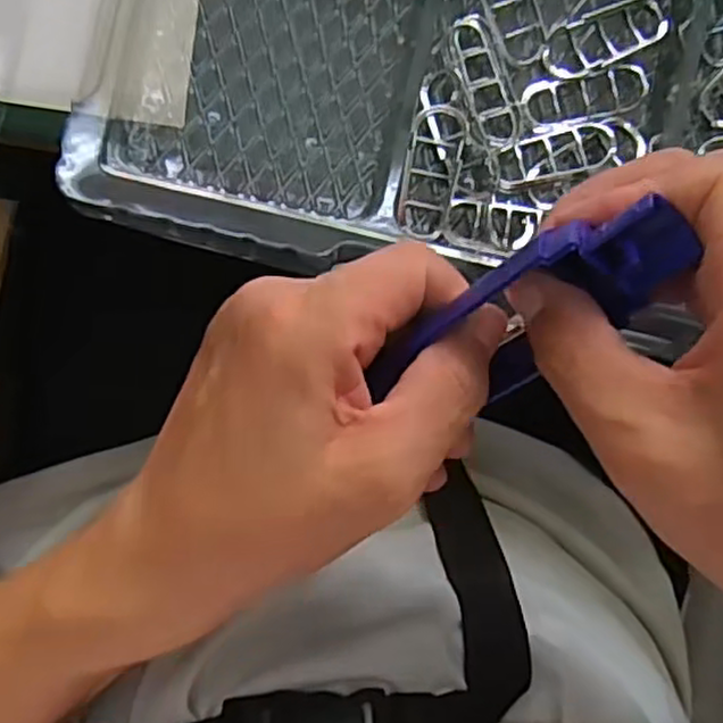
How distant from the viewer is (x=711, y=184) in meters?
0.20

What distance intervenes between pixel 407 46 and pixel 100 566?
220 mm

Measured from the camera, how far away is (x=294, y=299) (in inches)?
8.69

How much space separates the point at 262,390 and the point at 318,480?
0.095 feet

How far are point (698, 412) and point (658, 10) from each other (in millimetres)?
197

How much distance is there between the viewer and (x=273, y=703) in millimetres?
289

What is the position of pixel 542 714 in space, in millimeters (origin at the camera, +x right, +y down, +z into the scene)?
(69, 133, 304)

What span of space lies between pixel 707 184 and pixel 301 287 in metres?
0.11

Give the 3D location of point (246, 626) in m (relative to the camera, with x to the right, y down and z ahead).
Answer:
(-0.043, 0.099, 0.303)

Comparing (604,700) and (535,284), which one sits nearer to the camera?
(535,284)

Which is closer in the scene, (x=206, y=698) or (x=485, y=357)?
(x=485, y=357)

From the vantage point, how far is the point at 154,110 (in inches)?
11.69

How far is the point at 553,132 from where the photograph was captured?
0.31m

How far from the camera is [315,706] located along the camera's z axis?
0.29 metres

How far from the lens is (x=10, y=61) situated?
29.3 centimetres

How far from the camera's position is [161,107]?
298 millimetres

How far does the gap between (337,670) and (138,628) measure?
0.09 metres

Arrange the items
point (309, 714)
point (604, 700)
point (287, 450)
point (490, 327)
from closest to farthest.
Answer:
1. point (287, 450)
2. point (490, 327)
3. point (309, 714)
4. point (604, 700)

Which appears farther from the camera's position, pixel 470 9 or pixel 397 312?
pixel 470 9

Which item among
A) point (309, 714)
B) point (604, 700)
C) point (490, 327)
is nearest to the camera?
point (490, 327)

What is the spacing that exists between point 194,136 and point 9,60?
7.3cm

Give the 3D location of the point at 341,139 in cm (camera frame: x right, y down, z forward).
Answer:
(-0.8, -8.8, 30.8)

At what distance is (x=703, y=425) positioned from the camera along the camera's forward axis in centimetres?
19.9
